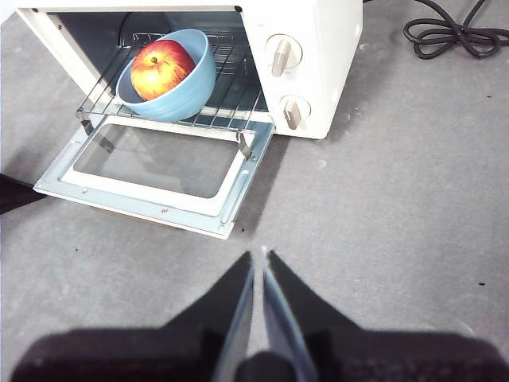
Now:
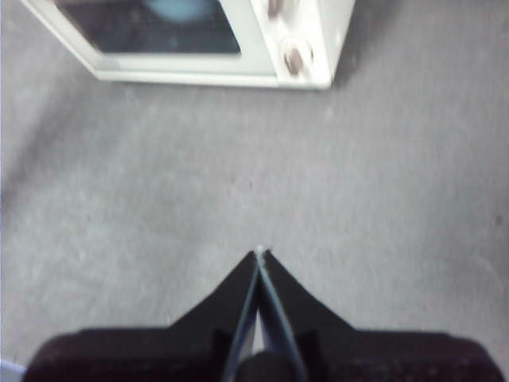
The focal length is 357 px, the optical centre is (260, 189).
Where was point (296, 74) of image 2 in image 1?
[294, 129]
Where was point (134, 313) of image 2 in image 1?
hidden
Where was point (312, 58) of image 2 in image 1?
[310, 115]
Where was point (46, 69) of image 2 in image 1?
[48, 97]
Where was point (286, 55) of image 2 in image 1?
[286, 110]
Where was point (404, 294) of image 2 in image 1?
hidden
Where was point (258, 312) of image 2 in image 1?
on the gripper
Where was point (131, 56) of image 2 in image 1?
hidden
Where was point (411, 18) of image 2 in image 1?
[404, 82]
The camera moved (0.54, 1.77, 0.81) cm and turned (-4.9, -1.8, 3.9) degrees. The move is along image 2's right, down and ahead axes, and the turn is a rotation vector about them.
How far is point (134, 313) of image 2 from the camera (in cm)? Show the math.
Same point in image 1: hidden, so can't triangulate
Depth ≈ 39.3 cm
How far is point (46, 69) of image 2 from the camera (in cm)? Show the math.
Same point in image 1: (48, 97)
Lens distortion: small
Corrected for the turn = (48, 97) rotated by (4.9, 1.8, -3.9) degrees = (51, 80)
Shift in y = 80 − 69 = 11 px
Pixels from centre = 80 − 189 = -109 px
Depth = (focal length × move down − pixels from centre × move ahead) / shift = (357 × 1.77 − (-109) × 0.81) / 11 = (631.89 − (-88.29)) / 11 = 720.18 / 11 = 65.5 cm
